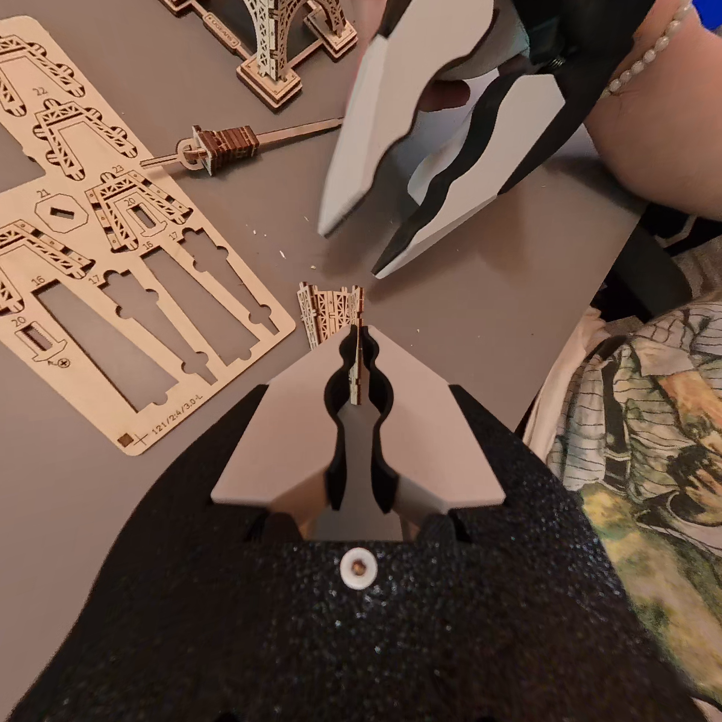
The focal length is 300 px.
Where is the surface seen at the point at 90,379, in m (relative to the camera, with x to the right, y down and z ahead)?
(-0.108, 0.007, 0.121)

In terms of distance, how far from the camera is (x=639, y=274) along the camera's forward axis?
0.36 metres

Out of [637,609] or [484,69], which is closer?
[484,69]

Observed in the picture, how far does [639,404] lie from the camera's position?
9.58 inches

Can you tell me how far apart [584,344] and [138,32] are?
0.39 metres

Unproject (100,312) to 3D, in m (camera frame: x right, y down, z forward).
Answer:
(-0.107, -0.020, 0.125)

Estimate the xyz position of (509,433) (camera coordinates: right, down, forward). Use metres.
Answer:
(0.039, 0.019, 0.080)

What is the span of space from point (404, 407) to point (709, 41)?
0.33 metres

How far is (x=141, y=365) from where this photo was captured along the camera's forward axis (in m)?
0.13

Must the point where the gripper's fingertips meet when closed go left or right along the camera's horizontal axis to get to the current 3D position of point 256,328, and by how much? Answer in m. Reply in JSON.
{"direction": "left", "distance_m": 0.051}

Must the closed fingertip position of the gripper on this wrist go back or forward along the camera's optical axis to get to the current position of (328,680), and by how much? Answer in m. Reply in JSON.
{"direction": "back", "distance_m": 0.113}

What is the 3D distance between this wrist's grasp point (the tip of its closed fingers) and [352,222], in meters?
0.07

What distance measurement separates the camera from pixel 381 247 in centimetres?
18.4

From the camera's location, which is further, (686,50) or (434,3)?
(686,50)

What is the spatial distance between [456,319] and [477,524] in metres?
0.16

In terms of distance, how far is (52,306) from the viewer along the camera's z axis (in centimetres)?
12.1

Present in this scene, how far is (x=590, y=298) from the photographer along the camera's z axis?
0.852 ft

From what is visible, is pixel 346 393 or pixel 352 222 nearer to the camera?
pixel 346 393

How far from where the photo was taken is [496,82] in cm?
11.9

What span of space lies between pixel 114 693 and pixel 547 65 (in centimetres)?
20.9

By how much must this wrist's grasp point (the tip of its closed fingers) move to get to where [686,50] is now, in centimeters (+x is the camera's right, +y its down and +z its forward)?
(21.4, -19.0, 4.6)

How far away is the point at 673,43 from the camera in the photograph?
19.5 centimetres

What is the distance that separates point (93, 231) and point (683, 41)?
0.36 metres

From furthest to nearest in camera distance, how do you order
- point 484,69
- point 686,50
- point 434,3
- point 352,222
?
point 686,50 > point 352,222 > point 484,69 > point 434,3

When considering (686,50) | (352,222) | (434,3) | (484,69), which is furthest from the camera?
(686,50)

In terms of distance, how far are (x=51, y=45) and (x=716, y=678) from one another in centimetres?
45.4

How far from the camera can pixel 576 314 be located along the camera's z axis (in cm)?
25.0
